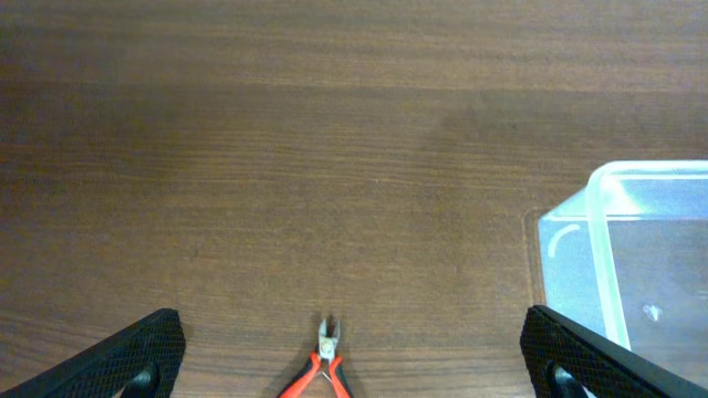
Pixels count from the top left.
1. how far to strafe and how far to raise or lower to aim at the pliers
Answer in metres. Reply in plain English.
Centering the claw on the pliers means moving it 0.022 metres to the left and 0.156 metres down.
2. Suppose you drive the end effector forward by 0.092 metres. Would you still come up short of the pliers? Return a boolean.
true
